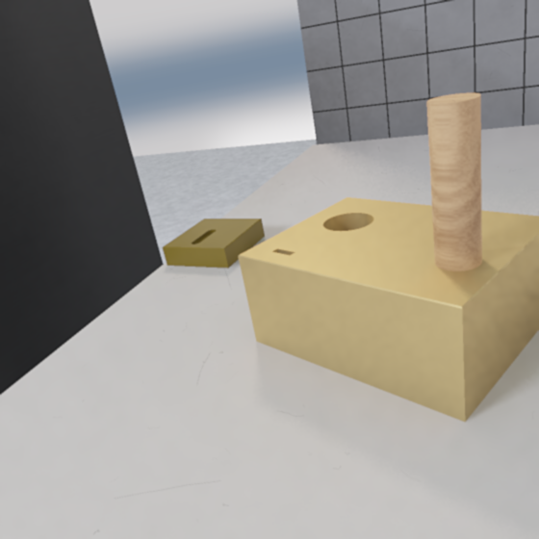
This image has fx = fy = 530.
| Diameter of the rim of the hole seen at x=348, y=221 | 1 inch |
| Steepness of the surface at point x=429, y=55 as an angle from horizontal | 90° |
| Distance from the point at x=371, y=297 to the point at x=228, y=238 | 8 inches |
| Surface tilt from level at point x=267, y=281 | 90° |
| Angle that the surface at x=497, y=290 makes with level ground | 90° |
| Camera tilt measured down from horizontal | 24° |
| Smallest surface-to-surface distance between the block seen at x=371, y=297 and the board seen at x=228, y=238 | 4 inches |
